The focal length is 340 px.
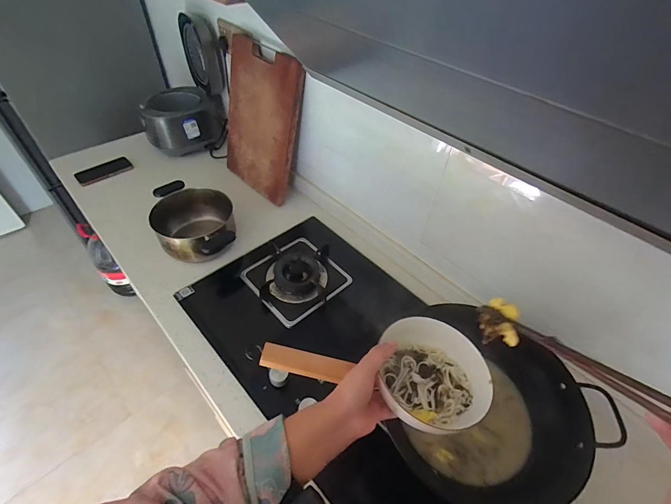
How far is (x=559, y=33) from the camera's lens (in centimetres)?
82.8

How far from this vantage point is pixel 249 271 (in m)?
0.875

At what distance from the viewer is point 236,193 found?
3.483 feet

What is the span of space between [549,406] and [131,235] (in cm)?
115.6

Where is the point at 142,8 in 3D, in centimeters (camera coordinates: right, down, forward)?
(-74.4, -93.6, 131.4)

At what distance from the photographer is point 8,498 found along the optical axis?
1.297 meters

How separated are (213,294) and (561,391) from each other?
819 millimetres

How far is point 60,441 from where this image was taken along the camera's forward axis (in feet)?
4.685

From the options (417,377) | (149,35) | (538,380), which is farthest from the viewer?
(149,35)

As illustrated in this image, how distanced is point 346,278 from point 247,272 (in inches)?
9.93

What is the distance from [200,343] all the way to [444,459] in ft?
1.782

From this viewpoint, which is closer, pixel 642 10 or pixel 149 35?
pixel 642 10

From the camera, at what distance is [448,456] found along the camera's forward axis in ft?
1.752

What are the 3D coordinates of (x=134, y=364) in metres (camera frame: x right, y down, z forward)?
(-0.959, 0.538, 1.629)

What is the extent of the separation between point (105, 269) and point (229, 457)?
179.5 cm

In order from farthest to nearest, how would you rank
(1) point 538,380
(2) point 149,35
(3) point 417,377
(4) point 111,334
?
(4) point 111,334 → (2) point 149,35 → (1) point 538,380 → (3) point 417,377

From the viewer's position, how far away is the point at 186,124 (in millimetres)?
1123

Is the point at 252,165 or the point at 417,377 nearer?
the point at 417,377

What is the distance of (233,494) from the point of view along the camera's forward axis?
32.1cm

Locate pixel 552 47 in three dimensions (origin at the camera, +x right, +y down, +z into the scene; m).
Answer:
(0.536, -0.506, 0.845)

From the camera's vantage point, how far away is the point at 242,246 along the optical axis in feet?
3.183

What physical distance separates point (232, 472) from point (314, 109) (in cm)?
81.0

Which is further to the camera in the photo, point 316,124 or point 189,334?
point 316,124
